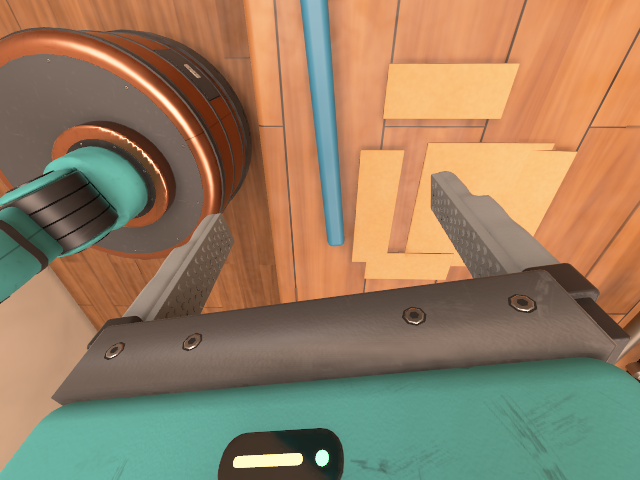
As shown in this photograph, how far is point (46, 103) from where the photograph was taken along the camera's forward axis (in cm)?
62.0

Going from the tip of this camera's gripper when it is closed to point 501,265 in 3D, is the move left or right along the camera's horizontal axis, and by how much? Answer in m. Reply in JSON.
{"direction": "right", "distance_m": 0.051}

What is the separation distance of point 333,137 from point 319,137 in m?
0.015

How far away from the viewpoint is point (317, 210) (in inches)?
14.56

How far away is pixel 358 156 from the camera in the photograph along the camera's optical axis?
327mm

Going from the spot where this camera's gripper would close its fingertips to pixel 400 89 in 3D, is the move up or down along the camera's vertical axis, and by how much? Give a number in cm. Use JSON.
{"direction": "up", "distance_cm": 13.5}

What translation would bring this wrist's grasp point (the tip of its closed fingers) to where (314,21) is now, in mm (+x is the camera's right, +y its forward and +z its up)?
(-7, 91, 173)

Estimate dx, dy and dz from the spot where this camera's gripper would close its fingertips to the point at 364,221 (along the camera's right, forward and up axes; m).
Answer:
(0.057, 0.219, 0.008)

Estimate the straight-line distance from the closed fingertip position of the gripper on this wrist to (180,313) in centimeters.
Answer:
8.4

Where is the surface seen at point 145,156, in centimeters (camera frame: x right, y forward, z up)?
(-39.5, 63.4, 18.9)

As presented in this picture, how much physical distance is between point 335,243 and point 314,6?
0.812 feet

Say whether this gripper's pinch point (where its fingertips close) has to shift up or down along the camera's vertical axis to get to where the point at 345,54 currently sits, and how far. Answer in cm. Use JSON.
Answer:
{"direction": "up", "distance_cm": 16.3}

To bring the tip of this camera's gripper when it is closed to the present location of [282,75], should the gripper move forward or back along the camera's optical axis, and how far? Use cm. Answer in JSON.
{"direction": "forward", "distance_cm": 13.0}

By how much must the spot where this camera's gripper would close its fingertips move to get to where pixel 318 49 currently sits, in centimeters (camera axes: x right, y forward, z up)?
(-0.4, 10.2, 15.7)

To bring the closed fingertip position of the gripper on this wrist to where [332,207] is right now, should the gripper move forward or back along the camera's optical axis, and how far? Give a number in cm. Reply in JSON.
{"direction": "forward", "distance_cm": 19.4}

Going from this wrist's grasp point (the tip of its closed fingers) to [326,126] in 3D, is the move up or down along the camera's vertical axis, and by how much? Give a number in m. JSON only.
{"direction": "up", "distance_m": 0.102}

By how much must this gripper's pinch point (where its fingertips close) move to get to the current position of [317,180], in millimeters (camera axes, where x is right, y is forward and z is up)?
(-5, 194, 57)

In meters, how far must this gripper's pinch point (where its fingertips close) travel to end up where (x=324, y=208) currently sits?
0.201

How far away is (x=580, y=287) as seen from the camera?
0.222 feet
